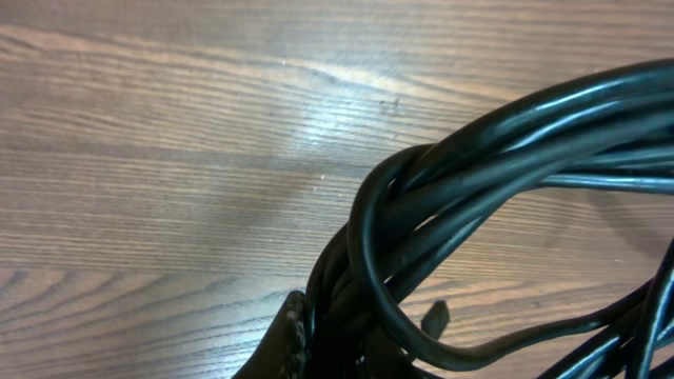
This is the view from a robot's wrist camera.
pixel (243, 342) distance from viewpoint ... 26 centimetres.
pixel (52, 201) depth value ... 23 centimetres.
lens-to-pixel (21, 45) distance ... 22 centimetres.
